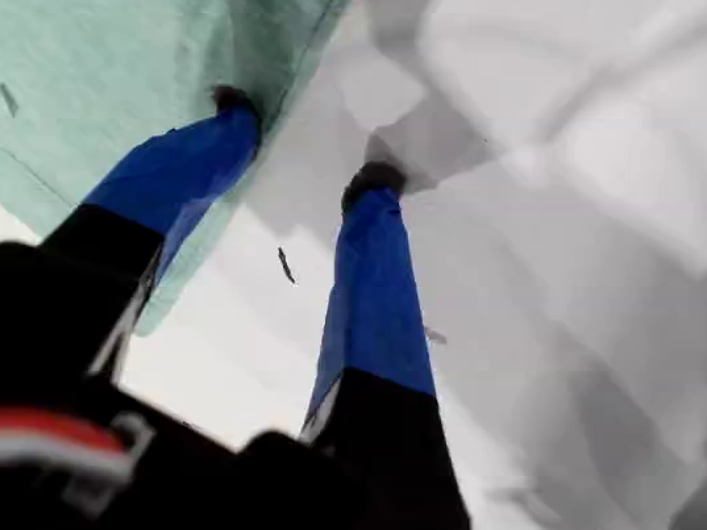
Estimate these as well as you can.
> Which object, the surface at (695, 317) or the surface at (561, 379), has more distance to the camera?
The surface at (561, 379)
> Which object, the surface at (668, 345) or the surface at (545, 435), has more distance to the camera?
The surface at (545, 435)
> Which object, the surface at (458, 187) or the surface at (612, 471), has more distance to the camera?
The surface at (612, 471)
> Does the gap between the lens and the surface at (614, 487) exceed 40 centimetres? Write 1 for yes and 0 for no.
0
> What distance separates the surface at (458, 187) from the surface at (668, 345)?
6.9 centimetres
> I need the actual distance from the surface at (695, 317) to the surface at (561, 379), not the on-screen one.
4.3 centimetres
